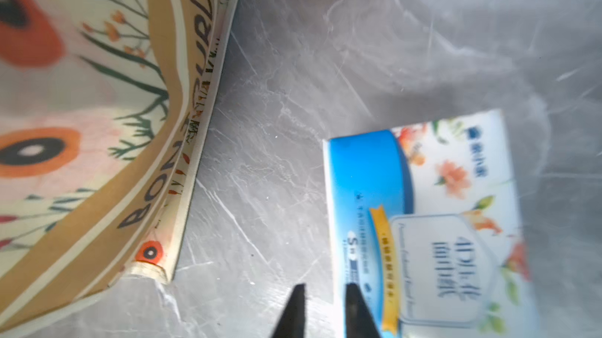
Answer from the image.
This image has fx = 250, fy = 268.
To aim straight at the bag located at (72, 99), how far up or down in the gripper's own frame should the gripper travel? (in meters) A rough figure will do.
0.07 m up
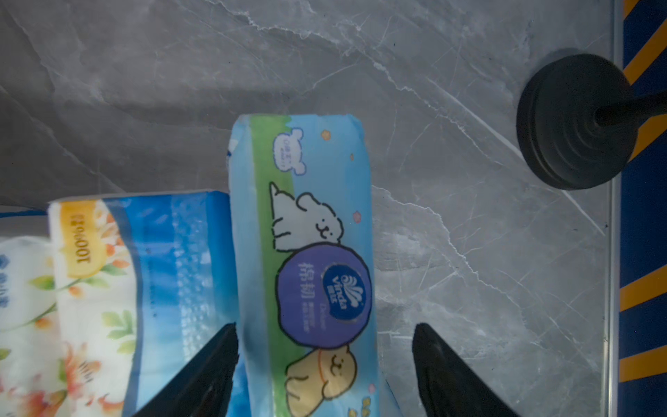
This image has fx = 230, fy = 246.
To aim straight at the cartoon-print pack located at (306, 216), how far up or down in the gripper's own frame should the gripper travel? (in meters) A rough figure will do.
0.04 m up
